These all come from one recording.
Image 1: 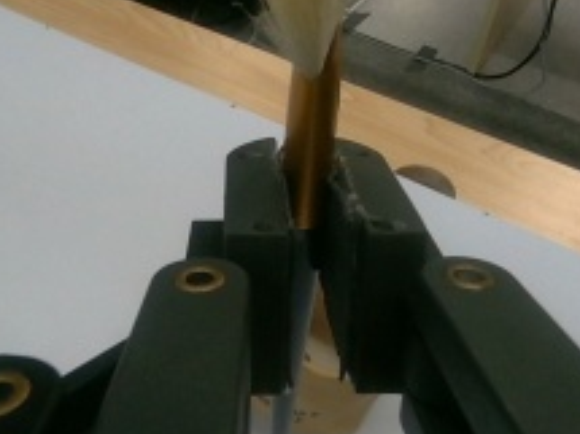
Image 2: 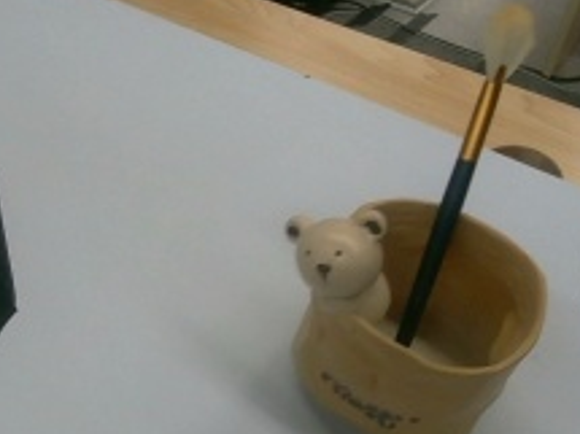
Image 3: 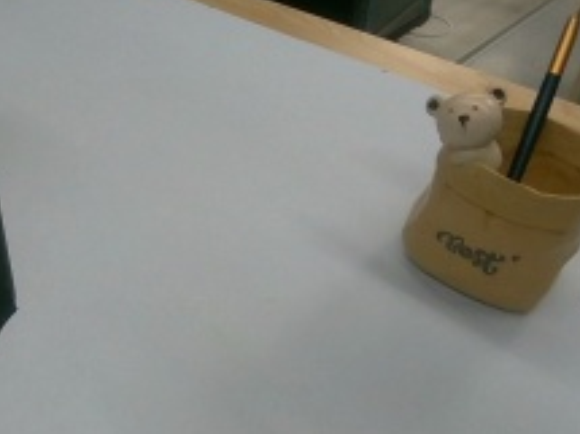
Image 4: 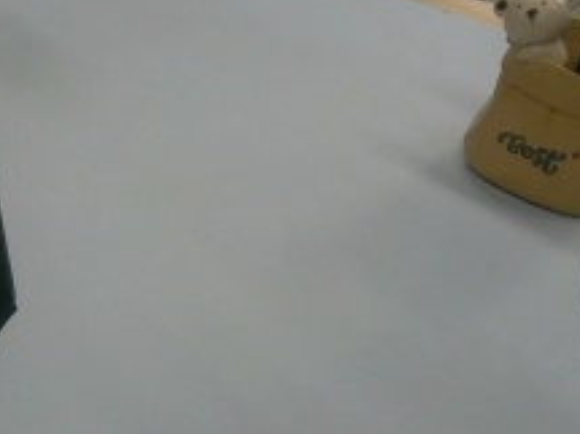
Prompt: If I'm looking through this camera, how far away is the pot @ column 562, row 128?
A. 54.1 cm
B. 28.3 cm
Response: B. 28.3 cm

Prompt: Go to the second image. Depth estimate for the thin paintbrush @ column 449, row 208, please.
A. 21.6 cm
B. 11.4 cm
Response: A. 21.6 cm

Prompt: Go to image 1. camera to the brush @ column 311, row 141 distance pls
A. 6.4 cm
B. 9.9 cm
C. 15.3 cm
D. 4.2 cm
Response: B. 9.9 cm

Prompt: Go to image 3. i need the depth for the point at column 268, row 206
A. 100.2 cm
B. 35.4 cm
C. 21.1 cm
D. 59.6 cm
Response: B. 35.4 cm

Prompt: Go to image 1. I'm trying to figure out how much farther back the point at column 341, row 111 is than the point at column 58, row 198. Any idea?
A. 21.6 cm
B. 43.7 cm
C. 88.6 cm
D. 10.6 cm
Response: D. 10.6 cm

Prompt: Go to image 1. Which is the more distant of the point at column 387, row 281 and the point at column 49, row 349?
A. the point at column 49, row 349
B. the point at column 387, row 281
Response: A. the point at column 49, row 349

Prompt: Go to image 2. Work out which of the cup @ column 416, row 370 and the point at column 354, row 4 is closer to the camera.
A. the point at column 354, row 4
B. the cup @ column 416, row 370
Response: B. the cup @ column 416, row 370

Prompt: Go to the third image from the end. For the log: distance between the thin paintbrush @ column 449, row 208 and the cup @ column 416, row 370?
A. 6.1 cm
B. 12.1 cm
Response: A. 6.1 cm

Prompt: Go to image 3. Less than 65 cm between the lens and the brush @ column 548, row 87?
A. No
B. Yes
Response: B. Yes

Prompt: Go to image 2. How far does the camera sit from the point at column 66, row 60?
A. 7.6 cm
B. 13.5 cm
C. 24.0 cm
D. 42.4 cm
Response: D. 42.4 cm

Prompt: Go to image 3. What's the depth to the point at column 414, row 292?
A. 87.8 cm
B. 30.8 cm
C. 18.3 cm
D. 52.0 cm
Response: B. 30.8 cm

